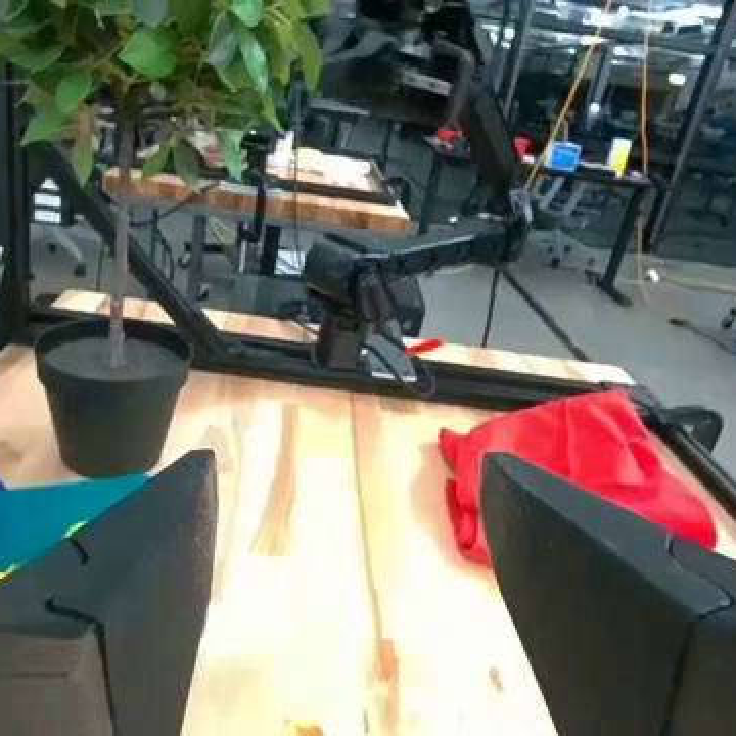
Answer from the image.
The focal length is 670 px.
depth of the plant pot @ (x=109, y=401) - 47.8 centimeters
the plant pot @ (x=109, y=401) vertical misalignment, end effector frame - 13.7 centimeters down
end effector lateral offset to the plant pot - 14.8 centimeters to the left
